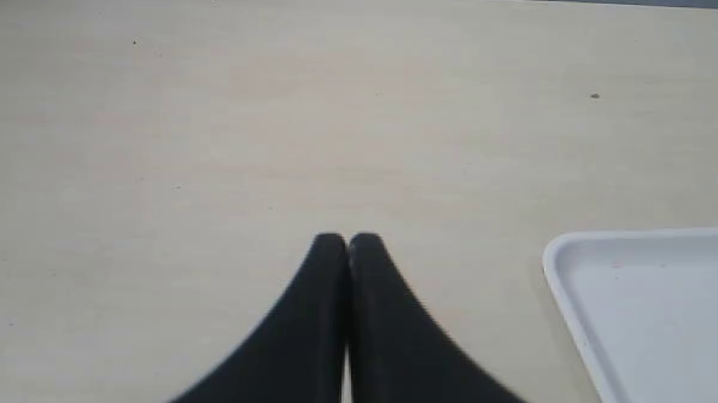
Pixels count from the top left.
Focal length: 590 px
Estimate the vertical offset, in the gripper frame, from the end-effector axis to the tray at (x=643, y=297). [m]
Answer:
0.116m down
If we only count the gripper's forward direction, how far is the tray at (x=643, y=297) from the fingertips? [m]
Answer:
roughly 0.146m
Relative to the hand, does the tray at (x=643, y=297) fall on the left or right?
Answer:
right
